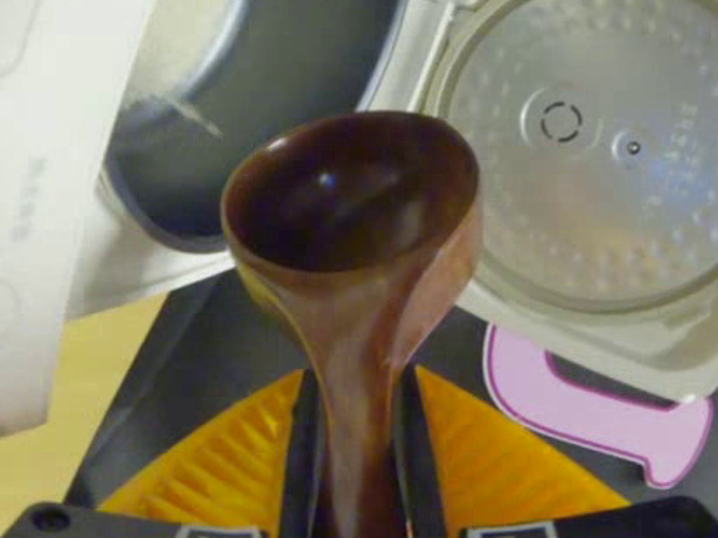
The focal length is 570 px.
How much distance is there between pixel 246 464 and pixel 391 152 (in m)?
0.109

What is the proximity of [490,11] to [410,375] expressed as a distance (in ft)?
0.635

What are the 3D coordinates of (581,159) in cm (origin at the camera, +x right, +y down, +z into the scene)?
(9.8, -5.1, 22.8)

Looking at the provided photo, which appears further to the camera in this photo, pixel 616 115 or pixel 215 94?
pixel 215 94

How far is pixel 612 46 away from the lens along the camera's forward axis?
209 millimetres

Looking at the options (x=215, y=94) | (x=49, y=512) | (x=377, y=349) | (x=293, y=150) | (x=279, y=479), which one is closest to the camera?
(x=49, y=512)

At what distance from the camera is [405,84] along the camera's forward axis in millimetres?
254

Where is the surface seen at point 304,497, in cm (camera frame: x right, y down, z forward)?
(-1.0, 4.8, 9.5)

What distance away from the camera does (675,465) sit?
47.7 cm

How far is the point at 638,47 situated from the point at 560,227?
9.7cm

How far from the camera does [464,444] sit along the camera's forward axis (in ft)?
0.353

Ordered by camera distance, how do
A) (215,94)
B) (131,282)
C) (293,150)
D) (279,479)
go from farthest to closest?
(215,94) > (131,282) > (293,150) > (279,479)

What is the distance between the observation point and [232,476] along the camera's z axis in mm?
98

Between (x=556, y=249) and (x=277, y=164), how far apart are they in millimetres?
138

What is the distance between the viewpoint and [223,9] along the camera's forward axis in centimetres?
23.3

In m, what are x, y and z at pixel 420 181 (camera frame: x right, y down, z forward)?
(0.018, -0.029, 0.162)

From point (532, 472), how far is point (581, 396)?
0.478m

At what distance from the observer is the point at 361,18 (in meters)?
0.235

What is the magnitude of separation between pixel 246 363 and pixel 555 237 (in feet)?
1.416

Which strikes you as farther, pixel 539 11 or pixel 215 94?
pixel 215 94

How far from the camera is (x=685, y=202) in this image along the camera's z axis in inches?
8.19

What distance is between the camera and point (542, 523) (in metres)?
0.075

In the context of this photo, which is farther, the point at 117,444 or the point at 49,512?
the point at 117,444
